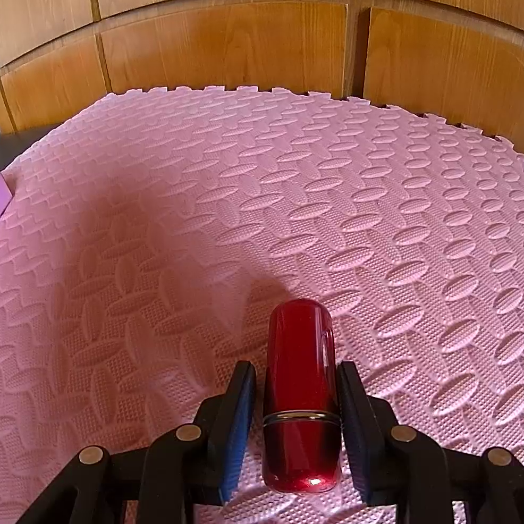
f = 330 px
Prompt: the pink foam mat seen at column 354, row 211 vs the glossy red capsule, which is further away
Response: From the camera's viewpoint, the farther of the pink foam mat and the glossy red capsule is the pink foam mat.

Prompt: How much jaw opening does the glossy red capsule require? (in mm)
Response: The real width of the glossy red capsule is roughly 24 millimetres.

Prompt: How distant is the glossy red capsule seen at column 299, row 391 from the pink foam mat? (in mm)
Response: Measured in 3D, the distance from the pink foam mat to the glossy red capsule is 131 millimetres.

